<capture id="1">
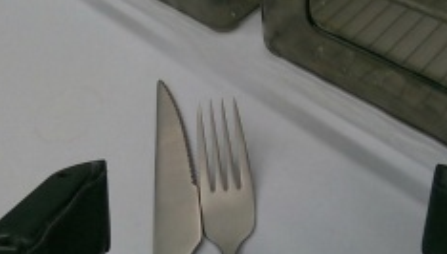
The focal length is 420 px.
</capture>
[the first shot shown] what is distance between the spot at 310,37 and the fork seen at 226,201 9 cm.
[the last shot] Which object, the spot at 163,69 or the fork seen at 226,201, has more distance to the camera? The spot at 163,69.
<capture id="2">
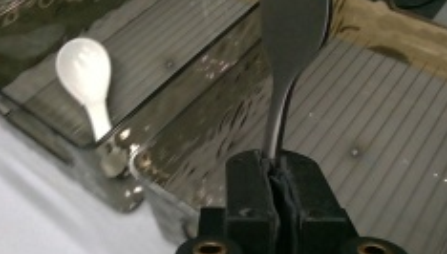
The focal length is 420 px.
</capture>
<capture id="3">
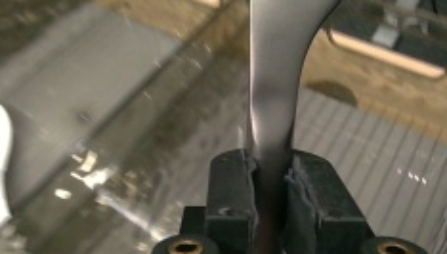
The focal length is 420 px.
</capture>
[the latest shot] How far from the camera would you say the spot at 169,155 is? 24 cm.
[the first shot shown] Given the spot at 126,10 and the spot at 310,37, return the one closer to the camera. The spot at 310,37.
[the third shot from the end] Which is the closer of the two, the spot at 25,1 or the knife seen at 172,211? The knife seen at 172,211.
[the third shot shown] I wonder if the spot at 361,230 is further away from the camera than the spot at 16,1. No.
